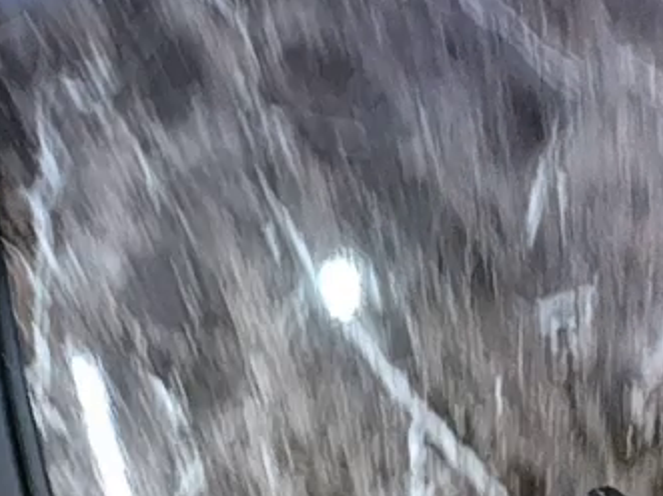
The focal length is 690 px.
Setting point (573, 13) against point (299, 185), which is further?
point (573, 13)

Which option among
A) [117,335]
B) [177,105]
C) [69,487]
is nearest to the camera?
[69,487]

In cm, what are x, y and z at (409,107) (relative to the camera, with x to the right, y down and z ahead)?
(5.3, -9.5, 45.7)

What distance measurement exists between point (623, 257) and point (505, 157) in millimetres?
101

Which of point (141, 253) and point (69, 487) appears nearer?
point (69, 487)

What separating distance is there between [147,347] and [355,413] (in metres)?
0.127

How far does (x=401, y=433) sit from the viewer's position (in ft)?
1.199

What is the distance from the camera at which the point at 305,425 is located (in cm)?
37.0

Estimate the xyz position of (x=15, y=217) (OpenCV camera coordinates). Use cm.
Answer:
(-21.7, -1.9, 43.7)

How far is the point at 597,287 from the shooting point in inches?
15.49

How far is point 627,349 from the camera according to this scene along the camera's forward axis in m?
0.376

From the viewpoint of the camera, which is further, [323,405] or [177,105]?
[177,105]

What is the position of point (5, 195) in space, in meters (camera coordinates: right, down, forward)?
(-0.230, -0.035, 0.445)

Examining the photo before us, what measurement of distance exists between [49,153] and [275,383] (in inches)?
9.28

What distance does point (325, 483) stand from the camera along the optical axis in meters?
0.355

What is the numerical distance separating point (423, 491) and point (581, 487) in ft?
0.287

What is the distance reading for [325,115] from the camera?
0.458 meters

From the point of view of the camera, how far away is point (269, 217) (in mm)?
426

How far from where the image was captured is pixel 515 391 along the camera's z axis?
0.371 metres

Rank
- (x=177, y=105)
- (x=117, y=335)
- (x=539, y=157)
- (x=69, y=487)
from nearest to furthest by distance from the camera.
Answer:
(x=69, y=487) < (x=117, y=335) < (x=539, y=157) < (x=177, y=105)

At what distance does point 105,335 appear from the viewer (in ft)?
1.302

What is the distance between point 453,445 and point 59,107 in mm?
362

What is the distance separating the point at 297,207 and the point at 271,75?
0.110 metres
